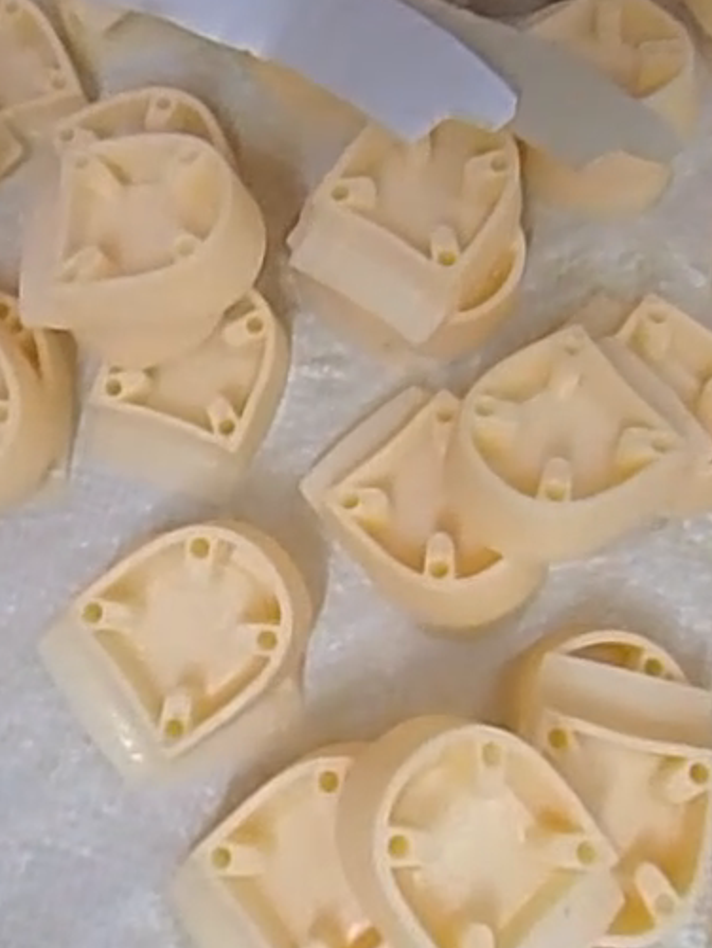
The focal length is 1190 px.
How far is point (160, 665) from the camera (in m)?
0.277
